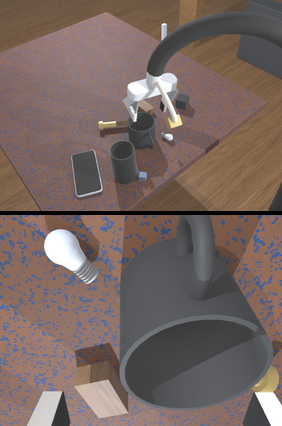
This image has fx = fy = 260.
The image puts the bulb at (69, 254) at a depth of 165 millimetres.
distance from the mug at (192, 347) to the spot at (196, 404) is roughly 52 millimetres
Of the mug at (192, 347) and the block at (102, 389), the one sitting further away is the block.
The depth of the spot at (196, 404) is 179 millimetres.
